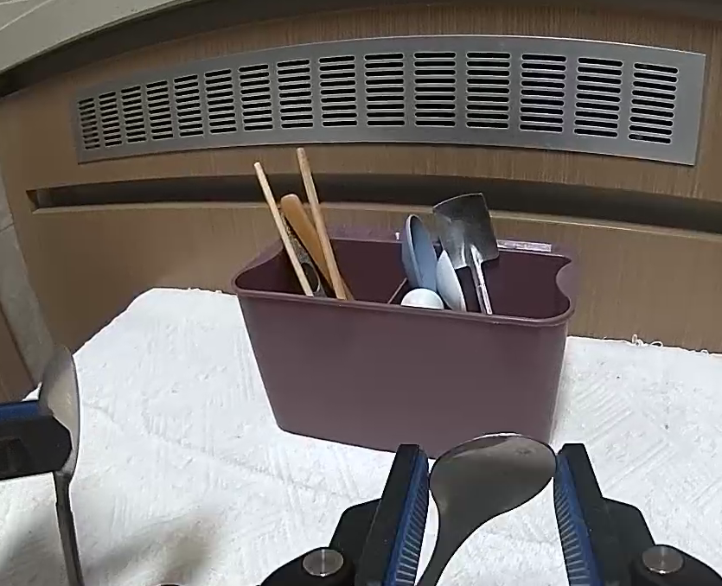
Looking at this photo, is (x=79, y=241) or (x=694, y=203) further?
(x=79, y=241)

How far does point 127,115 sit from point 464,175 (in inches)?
13.39

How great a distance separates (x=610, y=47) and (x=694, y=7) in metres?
0.066

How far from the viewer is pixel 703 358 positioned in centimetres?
34.1

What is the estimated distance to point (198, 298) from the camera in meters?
0.524

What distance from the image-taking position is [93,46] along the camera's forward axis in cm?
45.6

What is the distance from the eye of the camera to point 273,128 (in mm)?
420

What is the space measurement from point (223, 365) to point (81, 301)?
34.9 cm

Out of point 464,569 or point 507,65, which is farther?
point 507,65

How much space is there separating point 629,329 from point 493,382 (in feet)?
0.608

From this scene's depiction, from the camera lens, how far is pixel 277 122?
1.366 feet

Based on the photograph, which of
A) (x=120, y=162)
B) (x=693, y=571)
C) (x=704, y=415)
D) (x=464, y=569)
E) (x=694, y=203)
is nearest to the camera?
(x=693, y=571)

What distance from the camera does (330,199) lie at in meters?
0.444

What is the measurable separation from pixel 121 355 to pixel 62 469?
31.3 cm

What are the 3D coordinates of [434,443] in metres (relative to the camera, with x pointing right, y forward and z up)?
(0.041, 0.297, -0.087)

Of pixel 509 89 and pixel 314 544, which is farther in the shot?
pixel 509 89

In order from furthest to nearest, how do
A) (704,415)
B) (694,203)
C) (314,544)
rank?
(694,203), (704,415), (314,544)

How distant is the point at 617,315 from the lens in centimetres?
37.7

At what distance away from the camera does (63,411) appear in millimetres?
169

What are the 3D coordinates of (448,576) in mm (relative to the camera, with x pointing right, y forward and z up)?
(37, 233, -139)

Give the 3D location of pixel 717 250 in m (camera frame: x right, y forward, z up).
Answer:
(0.254, 0.321, 0.035)

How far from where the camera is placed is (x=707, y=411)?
29.3 cm

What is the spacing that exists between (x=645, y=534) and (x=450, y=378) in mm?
192
